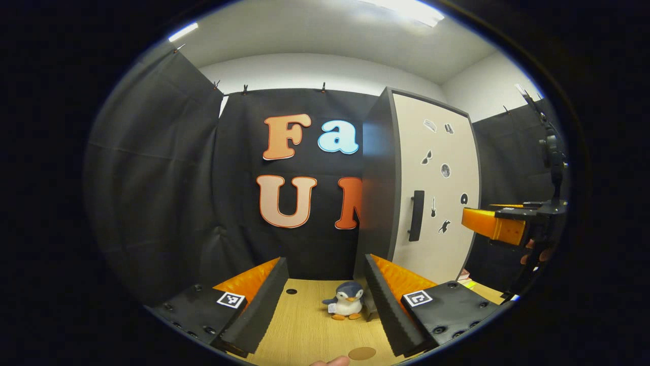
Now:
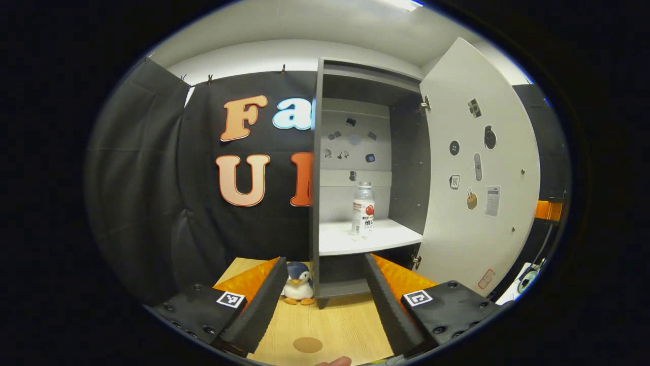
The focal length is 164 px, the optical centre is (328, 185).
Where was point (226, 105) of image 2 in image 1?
[267, 121]
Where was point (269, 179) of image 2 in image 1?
[315, 202]
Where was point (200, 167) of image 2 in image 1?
[237, 184]
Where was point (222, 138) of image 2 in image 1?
[265, 156]
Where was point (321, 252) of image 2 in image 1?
hidden
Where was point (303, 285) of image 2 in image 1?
[355, 302]
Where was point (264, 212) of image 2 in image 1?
[307, 233]
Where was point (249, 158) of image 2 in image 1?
[294, 180]
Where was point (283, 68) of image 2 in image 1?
[323, 86]
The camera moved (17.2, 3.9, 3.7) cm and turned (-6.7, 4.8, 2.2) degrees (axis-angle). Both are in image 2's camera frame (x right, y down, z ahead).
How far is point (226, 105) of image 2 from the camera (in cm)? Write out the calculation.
In image 1: (267, 121)
Lens distortion: too large to triangulate
Depth by eye: about 77.7 cm
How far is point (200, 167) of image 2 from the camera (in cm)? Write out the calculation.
In image 1: (237, 184)
Lens distortion: too large to triangulate
Depth by eye: about 77.2 cm
